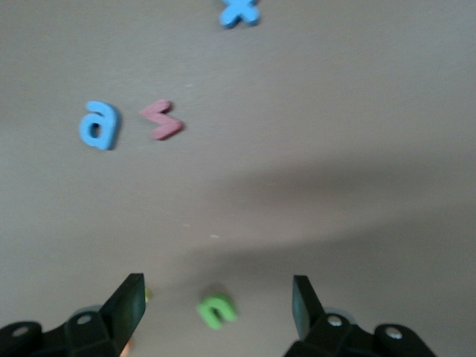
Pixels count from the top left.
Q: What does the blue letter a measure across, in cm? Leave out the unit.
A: 2.6
